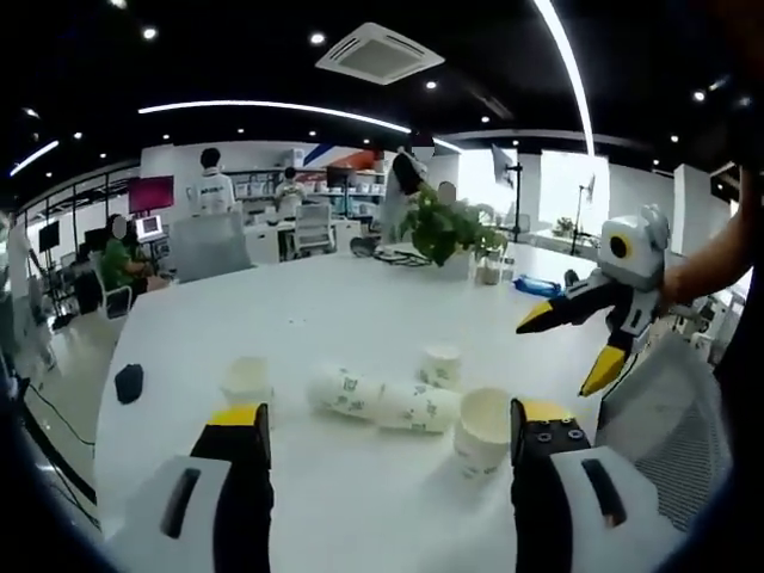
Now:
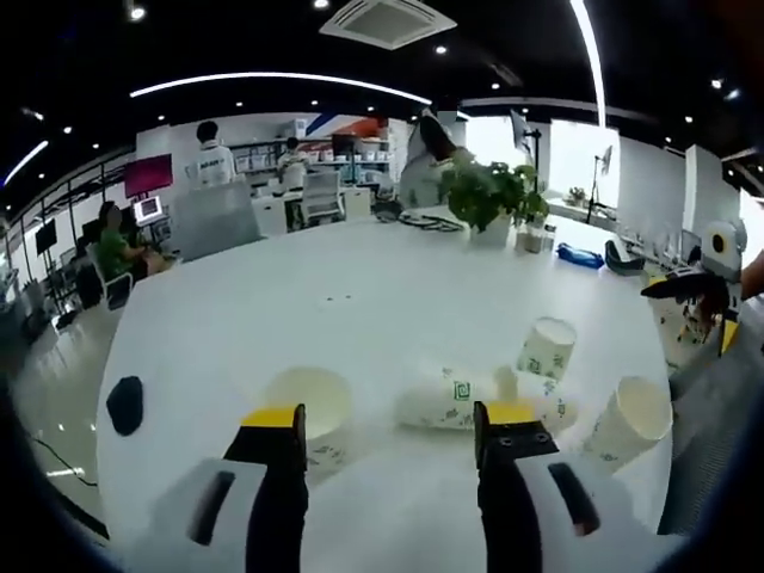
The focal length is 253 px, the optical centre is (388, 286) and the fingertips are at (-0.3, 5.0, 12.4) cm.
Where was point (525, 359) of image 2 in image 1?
[419, 370]
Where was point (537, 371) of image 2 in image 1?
[426, 380]
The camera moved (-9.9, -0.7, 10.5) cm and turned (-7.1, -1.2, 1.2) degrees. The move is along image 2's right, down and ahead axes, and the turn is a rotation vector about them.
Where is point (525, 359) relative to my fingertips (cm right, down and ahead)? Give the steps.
In image 1: (419, 370)
Lens distortion: too large to triangulate
Estimated depth ≈ 24.0 cm
Right of the camera ≈ 15.1 cm
Down from the camera ≈ 8.1 cm
Offset = (right, down, depth) − fingertips = (15.1, 8.1, 24.0) − (-0.3, 5.0, 12.4) = (15.4, 3.1, 11.6) cm
Is that point where the fingertips would close? no
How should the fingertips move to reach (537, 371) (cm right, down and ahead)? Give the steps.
In image 1: (426, 380)
Lens distortion: too large to triangulate
Estimated depth ≈ 22.4 cm
Right of the camera ≈ 15.9 cm
Down from the camera ≈ 9.1 cm
Offset = (right, down, depth) − fingertips = (15.9, 9.1, 22.4) − (-0.3, 5.0, 12.4) = (16.2, 4.1, 10.0) cm
Is that point where the fingertips would close? no
